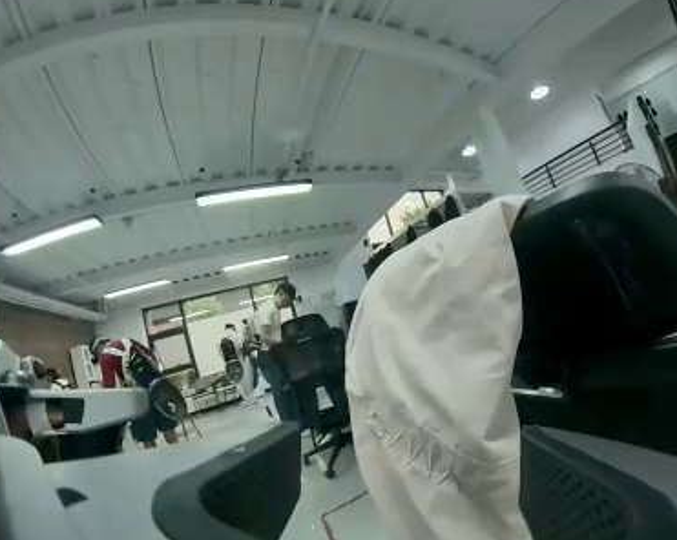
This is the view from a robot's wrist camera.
I want to know how far the chair at (x=624, y=276) is from the camera.

0.14m

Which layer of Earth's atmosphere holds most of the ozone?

the stratosphere

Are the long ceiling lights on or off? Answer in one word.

on

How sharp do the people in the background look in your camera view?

somewhat blurry

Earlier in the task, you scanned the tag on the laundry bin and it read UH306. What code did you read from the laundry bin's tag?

UH306

distance camera the garment at (x=444, y=413)

0.15m

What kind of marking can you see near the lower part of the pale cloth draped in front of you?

raised, stitched-looking lettering

